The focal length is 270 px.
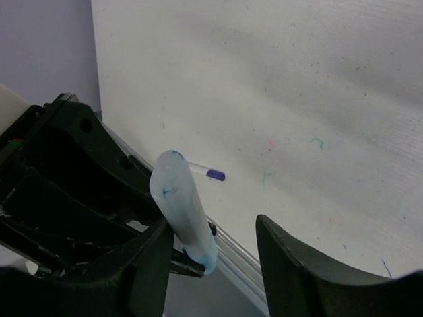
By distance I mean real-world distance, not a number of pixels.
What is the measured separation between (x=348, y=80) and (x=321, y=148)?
2.91 inches

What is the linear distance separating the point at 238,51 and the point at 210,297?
19.25 inches

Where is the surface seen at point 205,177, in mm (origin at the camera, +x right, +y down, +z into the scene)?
(-10, 32, 448)

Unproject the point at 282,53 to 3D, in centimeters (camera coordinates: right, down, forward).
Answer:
(7.5, -11.2, 28.2)

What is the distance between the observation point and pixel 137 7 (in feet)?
1.452

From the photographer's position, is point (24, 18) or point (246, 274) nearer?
point (246, 274)

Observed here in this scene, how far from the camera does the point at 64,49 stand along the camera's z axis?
1.926ft

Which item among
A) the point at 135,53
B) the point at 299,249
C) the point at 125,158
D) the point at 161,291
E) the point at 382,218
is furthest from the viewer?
the point at 135,53

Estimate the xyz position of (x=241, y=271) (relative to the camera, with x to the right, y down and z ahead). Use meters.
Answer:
(0.052, 0.196, 0.453)

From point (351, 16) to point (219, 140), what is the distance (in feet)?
0.738

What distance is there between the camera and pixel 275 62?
0.953ft

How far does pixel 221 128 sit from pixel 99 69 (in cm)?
39.5

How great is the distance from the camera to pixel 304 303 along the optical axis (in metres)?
0.073

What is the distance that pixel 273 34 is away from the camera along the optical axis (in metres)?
0.282

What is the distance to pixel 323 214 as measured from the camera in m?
0.305

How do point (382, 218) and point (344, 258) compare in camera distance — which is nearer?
point (382, 218)

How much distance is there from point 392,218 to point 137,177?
242 millimetres

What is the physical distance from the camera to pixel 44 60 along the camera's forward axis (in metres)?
0.572

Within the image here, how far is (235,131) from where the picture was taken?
0.367 meters

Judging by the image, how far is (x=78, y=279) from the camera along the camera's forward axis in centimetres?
7.0

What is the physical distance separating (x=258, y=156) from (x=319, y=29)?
0.163 m

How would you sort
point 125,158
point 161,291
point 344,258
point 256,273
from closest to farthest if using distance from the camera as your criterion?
point 161,291 → point 125,158 → point 344,258 → point 256,273

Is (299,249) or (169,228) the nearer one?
(299,249)
